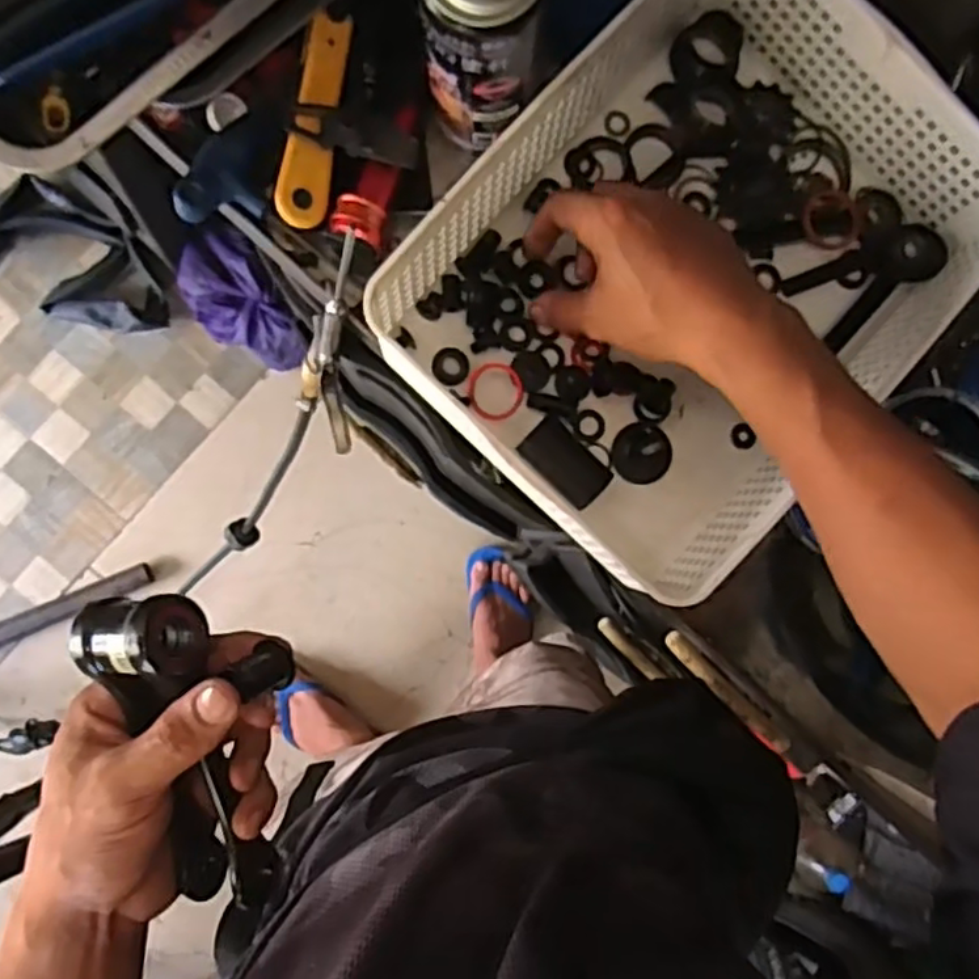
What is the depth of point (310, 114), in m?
0.475
